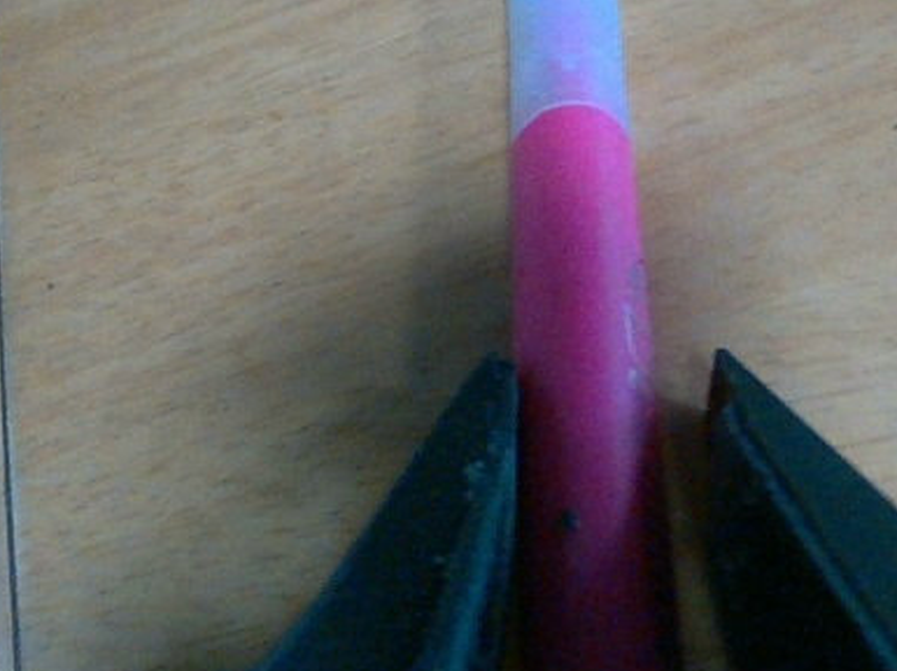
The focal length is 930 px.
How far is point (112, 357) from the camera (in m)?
0.11
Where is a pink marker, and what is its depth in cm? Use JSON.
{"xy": [595, 574], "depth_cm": 7.9}
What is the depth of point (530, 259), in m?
0.10
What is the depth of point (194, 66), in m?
0.14
